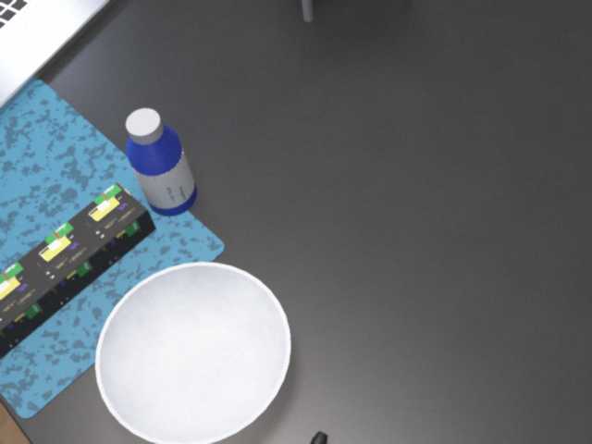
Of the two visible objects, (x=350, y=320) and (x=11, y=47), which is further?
(x=11, y=47)

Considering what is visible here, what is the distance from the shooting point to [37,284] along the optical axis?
2.404 ft

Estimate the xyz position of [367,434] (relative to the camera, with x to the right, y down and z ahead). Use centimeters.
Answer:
(5.9, 17.4, 67.2)

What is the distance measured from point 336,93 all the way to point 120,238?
0.275m

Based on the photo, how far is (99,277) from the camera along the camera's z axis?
0.772 metres

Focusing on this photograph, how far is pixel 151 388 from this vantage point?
2.305 feet

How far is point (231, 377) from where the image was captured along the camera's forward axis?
2.313 feet

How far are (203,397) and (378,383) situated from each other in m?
0.150

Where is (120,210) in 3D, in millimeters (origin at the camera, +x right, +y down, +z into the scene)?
(-164, -11, 766)

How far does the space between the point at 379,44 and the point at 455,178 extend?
19.2 centimetres

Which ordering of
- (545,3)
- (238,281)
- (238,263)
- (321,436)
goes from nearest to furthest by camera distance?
(321,436) → (238,281) → (238,263) → (545,3)

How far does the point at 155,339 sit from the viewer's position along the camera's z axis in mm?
724

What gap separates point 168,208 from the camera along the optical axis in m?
0.788

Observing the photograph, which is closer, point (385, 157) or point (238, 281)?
point (238, 281)

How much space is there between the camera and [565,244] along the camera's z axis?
0.746 metres

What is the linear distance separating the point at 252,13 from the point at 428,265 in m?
0.378

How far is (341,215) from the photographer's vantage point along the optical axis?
0.785 m
